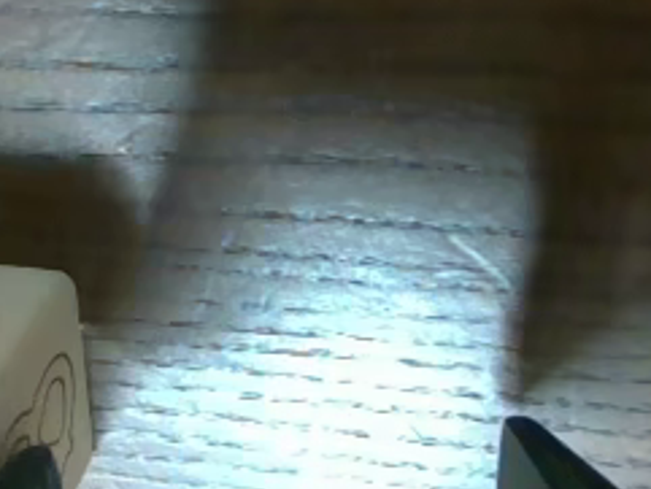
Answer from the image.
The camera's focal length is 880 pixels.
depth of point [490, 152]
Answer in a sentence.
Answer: In camera coordinates, point [490, 152] has a depth of 92 millimeters.
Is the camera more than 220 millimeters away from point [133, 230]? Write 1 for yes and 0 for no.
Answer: 0
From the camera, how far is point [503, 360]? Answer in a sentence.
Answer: Looking through the camera, point [503, 360] is about 104 millimeters away.
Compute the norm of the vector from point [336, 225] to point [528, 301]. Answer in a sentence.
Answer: As the crow flies, point [336, 225] to point [528, 301] is 23 millimeters.
